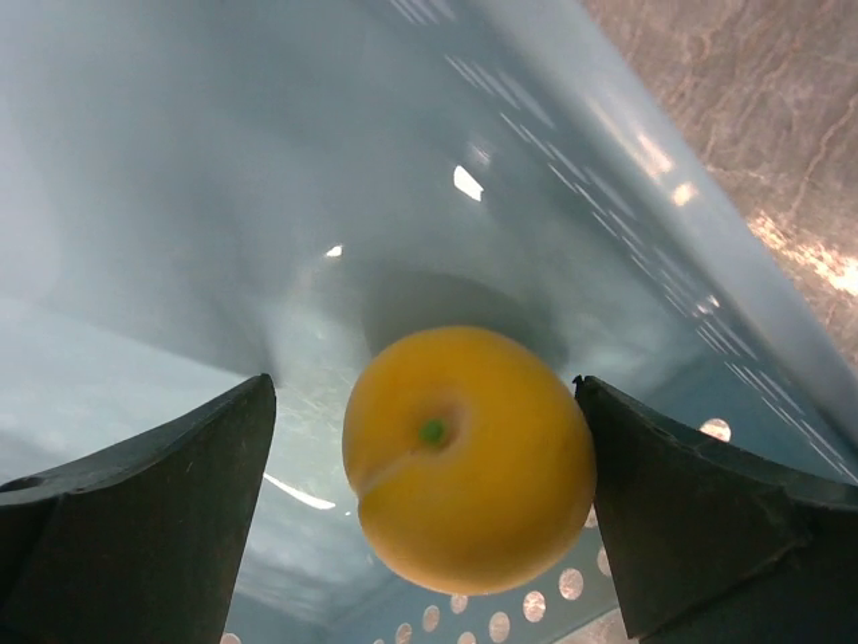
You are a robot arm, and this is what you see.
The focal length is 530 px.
**I need the width of the glossy yellow fruit at x=469, y=464. Use a full sentence.**
The physical width of the glossy yellow fruit at x=469, y=464 comes out to 55 millimetres.

**Estimate the true distance between the basket at x=201, y=203 and the glossy yellow fruit at x=469, y=464. Use a full sentence.**
The real-world distance between the basket at x=201, y=203 and the glossy yellow fruit at x=469, y=464 is approximately 88 millimetres.

